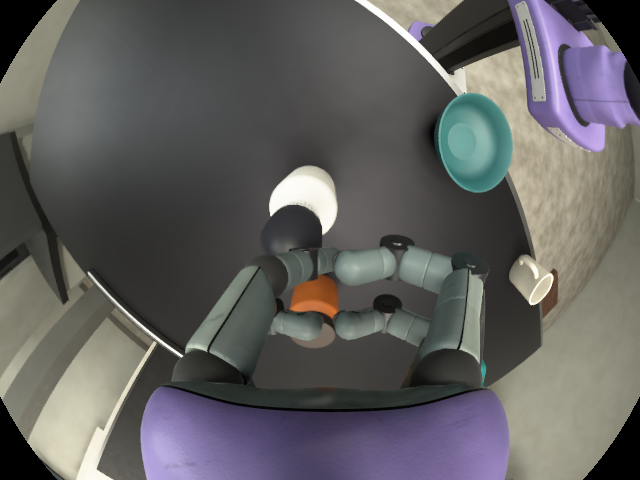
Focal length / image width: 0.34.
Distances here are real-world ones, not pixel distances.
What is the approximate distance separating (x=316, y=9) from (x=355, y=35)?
69 millimetres

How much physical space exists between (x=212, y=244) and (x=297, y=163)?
194 millimetres

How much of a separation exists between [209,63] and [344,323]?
35.1 cm

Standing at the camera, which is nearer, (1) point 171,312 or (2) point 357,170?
(2) point 357,170

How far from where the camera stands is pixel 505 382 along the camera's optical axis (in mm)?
1950

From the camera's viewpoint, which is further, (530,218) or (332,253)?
(530,218)

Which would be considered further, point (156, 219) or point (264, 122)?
point (156, 219)

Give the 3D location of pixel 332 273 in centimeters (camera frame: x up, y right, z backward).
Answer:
(-5.4, 2.0, -34.3)

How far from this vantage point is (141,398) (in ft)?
2.694

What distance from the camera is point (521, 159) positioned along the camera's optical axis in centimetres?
93.7

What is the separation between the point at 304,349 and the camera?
1.442 ft

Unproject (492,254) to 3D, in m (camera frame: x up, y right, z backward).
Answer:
(-0.028, 0.331, -0.318)

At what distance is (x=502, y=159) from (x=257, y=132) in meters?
0.343

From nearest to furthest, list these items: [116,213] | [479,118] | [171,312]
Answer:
1. [479,118]
2. [116,213]
3. [171,312]

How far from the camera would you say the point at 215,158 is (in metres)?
0.267

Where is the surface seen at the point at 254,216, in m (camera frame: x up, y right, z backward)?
(0.035, -0.096, -0.305)

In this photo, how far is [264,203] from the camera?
0.969 ft

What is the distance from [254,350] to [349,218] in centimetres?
26.4

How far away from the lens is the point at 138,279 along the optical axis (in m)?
0.382

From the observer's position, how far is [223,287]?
36.8 centimetres

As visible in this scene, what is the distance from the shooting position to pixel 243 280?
6.8 centimetres

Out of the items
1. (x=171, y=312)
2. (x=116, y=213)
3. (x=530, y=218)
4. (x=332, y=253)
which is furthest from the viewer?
(x=530, y=218)

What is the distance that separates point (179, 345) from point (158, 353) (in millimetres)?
1240
